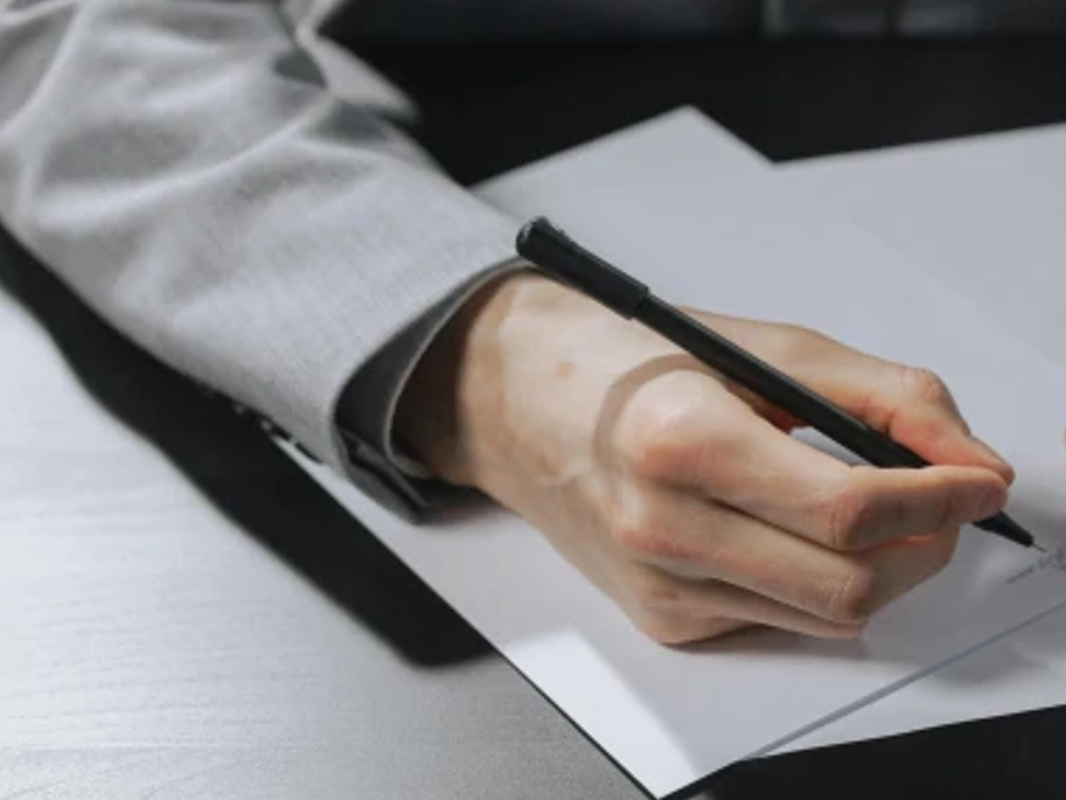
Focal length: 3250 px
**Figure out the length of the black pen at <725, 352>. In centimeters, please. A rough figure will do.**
It comes to about 13cm.

